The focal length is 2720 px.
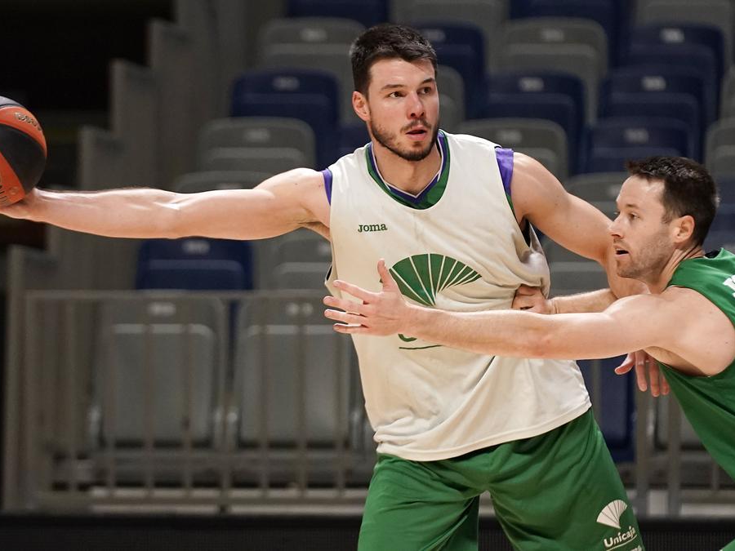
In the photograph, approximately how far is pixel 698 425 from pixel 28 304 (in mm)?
5043

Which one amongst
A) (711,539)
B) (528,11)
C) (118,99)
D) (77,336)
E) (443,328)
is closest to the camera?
(443,328)

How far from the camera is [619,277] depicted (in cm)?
694

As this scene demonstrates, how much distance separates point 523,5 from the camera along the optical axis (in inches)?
704

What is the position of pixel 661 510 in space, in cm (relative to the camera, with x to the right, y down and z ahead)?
(121, 97, 1117)

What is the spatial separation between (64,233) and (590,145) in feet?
10.1

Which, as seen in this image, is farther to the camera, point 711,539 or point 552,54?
point 552,54

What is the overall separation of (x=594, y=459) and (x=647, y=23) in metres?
9.95

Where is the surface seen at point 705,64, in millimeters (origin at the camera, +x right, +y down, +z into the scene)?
(1969, -1233, 15838)

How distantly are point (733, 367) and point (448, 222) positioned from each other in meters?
0.92

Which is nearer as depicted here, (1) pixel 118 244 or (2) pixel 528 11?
(1) pixel 118 244

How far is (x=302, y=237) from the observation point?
12.9 m

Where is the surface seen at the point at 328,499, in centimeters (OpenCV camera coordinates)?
(-15, 89, 1081)

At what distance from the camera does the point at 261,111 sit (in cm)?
1565

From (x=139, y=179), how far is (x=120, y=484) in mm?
3808

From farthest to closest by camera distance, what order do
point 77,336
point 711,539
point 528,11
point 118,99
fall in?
point 528,11
point 118,99
point 77,336
point 711,539

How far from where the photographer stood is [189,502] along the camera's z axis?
36.1 feet

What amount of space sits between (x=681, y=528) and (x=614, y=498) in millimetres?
3219

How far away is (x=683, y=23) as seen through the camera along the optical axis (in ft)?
53.1

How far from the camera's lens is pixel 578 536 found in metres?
6.73

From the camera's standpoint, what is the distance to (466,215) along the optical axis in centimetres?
680

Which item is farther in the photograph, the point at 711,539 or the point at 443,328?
the point at 711,539

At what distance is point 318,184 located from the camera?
22.7 feet
